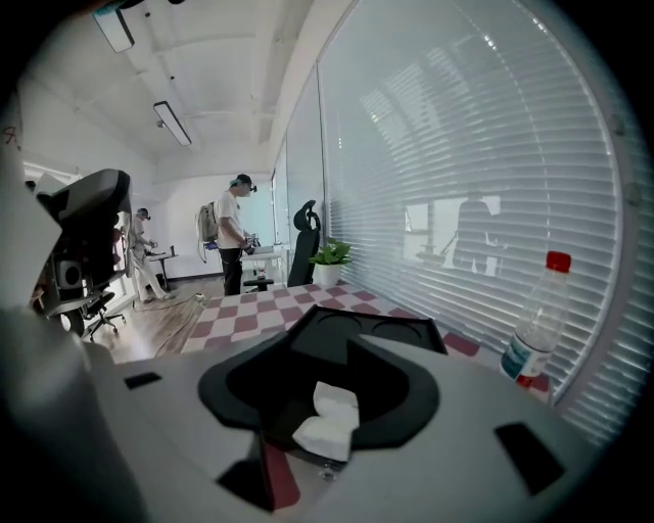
Query: what is distance of the spot at (263, 332) to the camera
(in meters)
Result: 0.36 m
Query: The spot at (406, 160) and the spot at (263, 332): distance (meters)?
Result: 0.65 m
Query: At what distance from the camera does the spot at (406, 160) appear (meters)?
Result: 0.40 m
